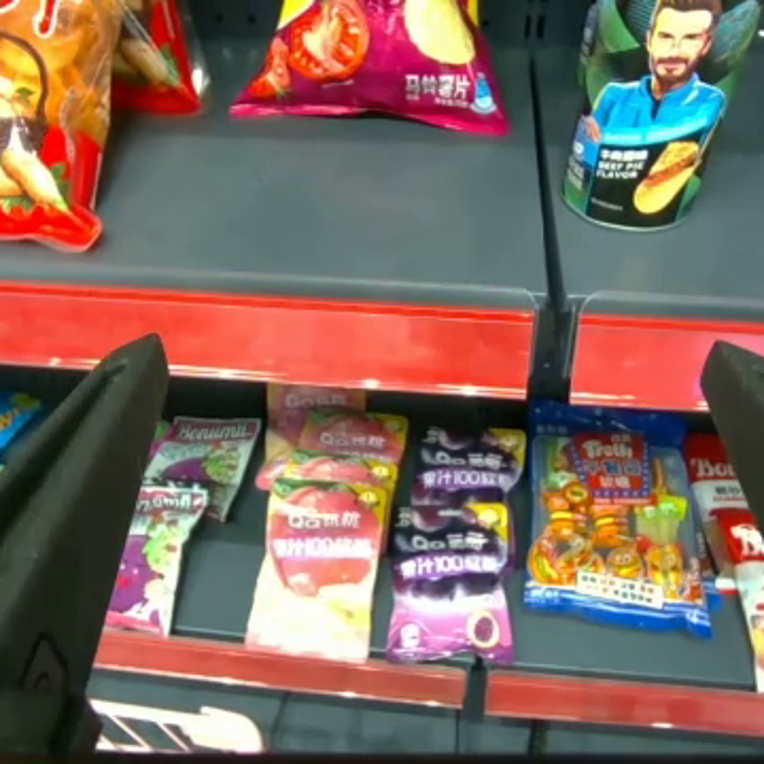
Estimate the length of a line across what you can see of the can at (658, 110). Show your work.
True span: about 5.9 cm
Opposite edges: (582, 100), (719, 118)
Apparent span = sqrt((719 - 582)^2 + (118 - 100)^2) = 138 px
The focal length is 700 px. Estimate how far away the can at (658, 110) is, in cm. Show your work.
Distance = focal length * true span / apparent span = 700 * 5.9 / 138 = 29.9 cm
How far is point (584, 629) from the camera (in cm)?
63.0
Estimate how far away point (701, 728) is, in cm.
61.9
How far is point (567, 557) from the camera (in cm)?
65.0
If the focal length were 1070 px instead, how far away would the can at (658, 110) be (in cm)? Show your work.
Distance = focal length * true span / apparent span = 1070 * 5.9 / 138 = 45.7 cm
